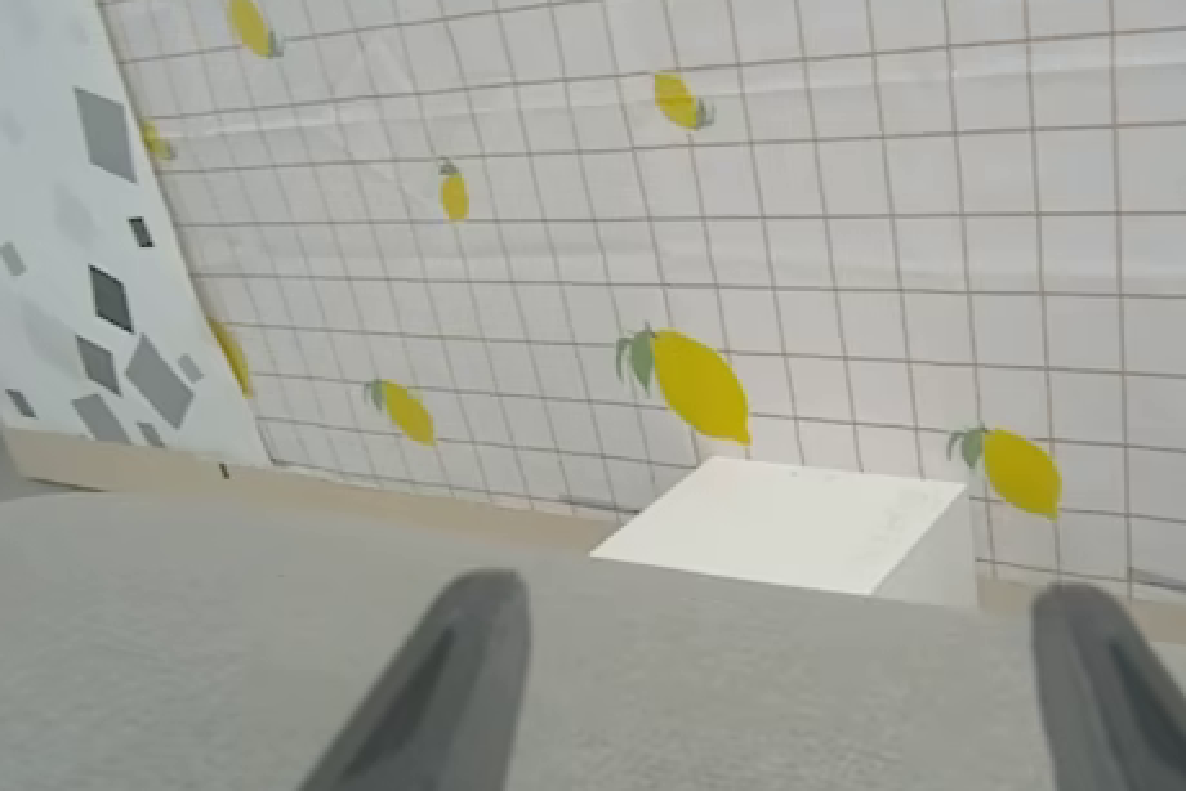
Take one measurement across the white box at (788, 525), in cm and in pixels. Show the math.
Real size ≈ 24.0 cm
Opposite edges: (642, 510), (973, 546)
Apparent size = sqrt((973 - 642)^2 + (546 - 510)^2) = 333 px
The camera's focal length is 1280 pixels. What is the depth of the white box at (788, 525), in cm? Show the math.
Depth = focal length * real size / apparent size = 1280 * 24.0 / 333 = 92.3 cm
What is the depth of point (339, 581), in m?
0.416
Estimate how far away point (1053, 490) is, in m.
0.854
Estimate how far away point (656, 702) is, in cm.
31.8
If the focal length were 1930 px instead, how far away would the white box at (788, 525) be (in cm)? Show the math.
Depth = focal length * real size / apparent size = 1930 * 24.0 / 333 = 139.1 cm
